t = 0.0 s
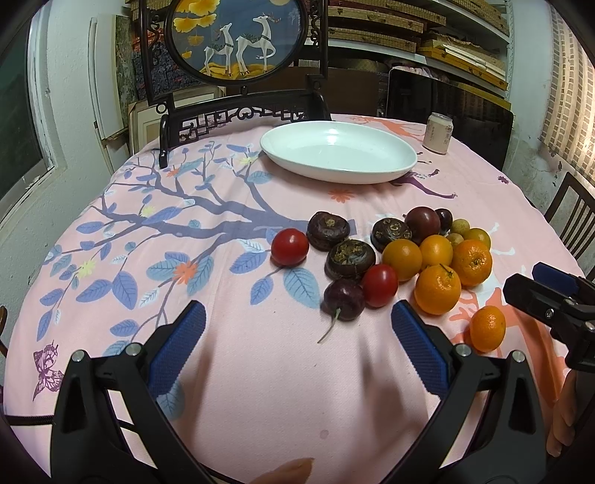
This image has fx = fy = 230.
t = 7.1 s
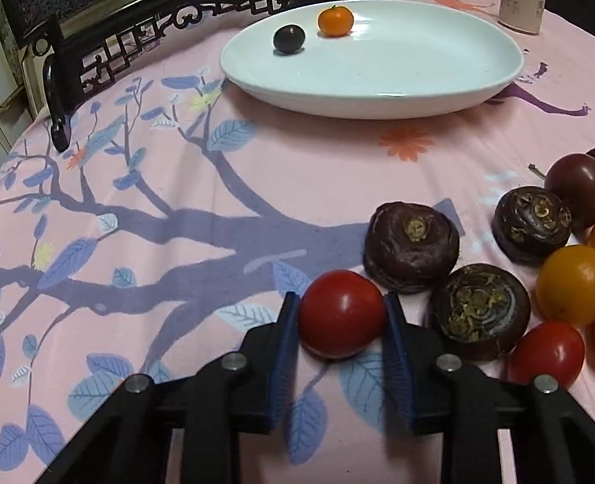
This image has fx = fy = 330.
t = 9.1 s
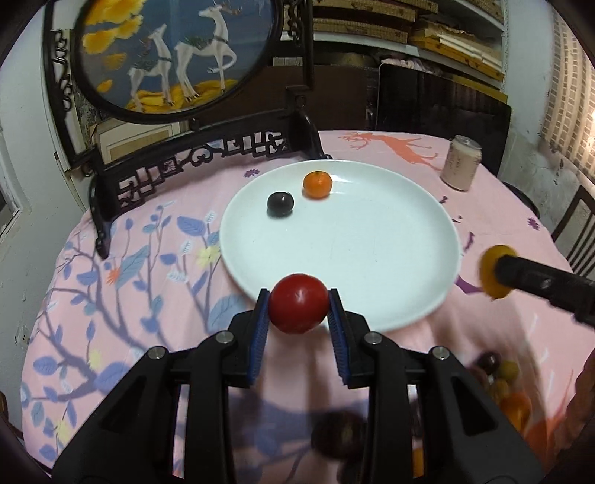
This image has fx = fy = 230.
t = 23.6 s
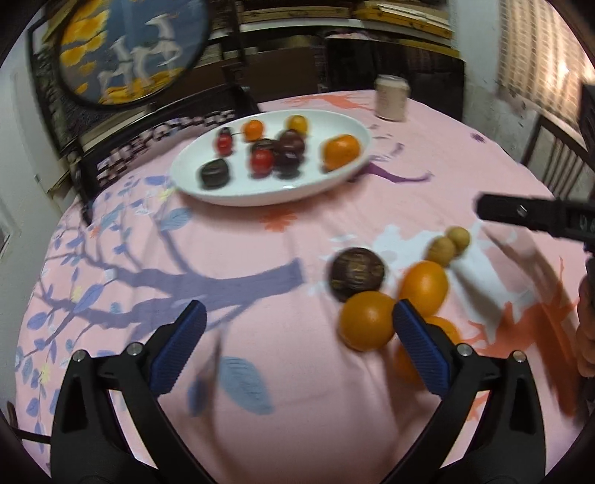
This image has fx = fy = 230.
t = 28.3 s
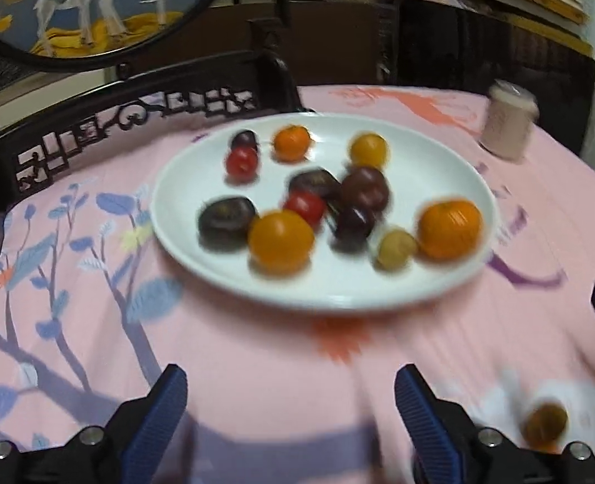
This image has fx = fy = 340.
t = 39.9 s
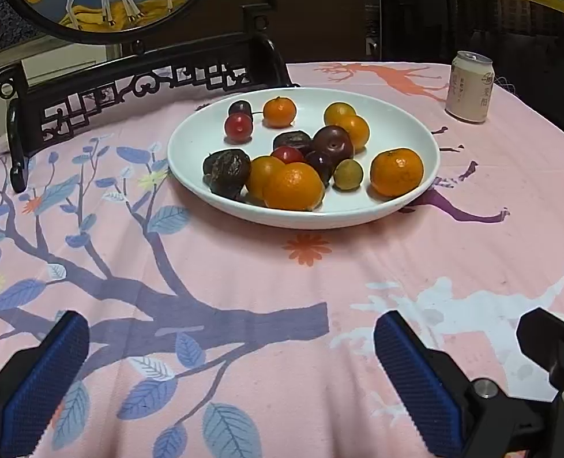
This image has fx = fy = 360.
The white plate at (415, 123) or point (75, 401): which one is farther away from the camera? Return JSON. {"result": "white plate at (415, 123)"}
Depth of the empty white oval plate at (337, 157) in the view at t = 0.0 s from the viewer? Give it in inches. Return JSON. {"result_in": 13.9}
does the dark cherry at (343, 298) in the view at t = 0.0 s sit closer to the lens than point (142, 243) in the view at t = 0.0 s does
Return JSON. {"result": true}
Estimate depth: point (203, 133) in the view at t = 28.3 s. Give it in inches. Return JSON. {"result_in": 15.1}
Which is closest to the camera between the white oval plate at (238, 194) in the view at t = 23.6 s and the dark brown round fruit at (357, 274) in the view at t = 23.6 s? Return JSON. {"result": "dark brown round fruit"}
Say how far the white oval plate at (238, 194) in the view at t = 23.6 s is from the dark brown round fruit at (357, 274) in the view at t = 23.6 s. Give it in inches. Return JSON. {"result_in": 4.4}
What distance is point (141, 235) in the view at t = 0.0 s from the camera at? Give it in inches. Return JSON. {"result_in": 8.8}
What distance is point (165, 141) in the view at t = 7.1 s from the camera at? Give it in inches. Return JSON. {"result_in": 8.7}
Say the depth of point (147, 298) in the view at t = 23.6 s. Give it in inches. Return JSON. {"result_in": 6.2}
